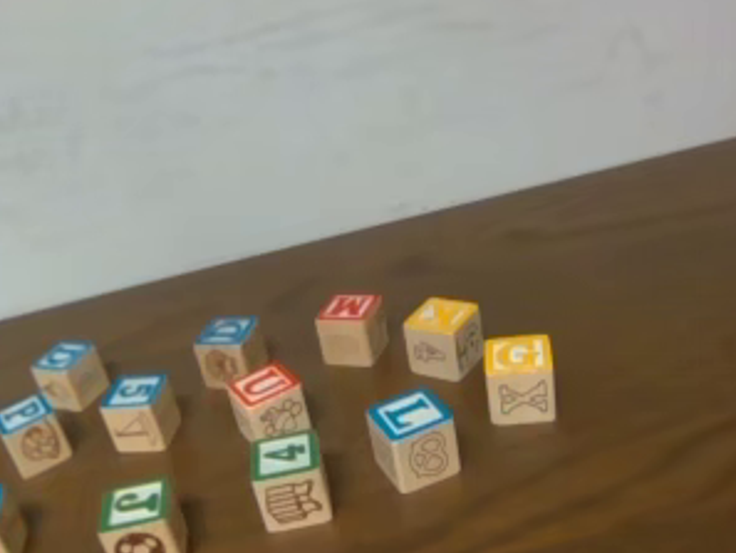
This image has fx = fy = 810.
For the cube at (288, 460), the stationary target, which direction must the block at (410, 420) be moved horizontally in the image?
Answer: left
Considering only width, is the cube at (288, 460) too wide to pass between fingers opened to 0.53 inches?
Answer: yep
